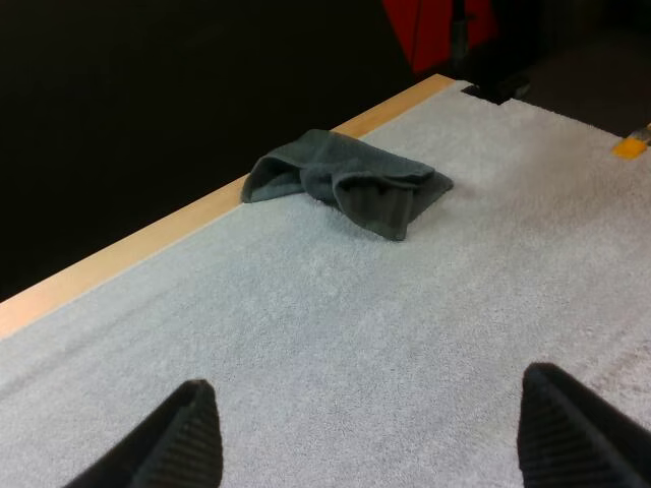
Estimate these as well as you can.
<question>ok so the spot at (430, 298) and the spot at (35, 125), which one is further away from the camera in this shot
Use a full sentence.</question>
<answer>Comparing how far the spot at (430, 298) and the spot at (35, 125) are from the camera, the farther is the spot at (35, 125).</answer>
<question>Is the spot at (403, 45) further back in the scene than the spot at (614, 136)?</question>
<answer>yes</answer>
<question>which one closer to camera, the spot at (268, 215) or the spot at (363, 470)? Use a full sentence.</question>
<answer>Comparing the spot at (268, 215) and the spot at (363, 470), the smaller distance from the camera belongs to the spot at (363, 470).</answer>
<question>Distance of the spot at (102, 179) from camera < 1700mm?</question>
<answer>yes</answer>
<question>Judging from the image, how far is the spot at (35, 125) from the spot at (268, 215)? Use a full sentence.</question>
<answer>The spot at (268, 215) lies at a distance from the spot at (35, 125) of about 484mm.</answer>
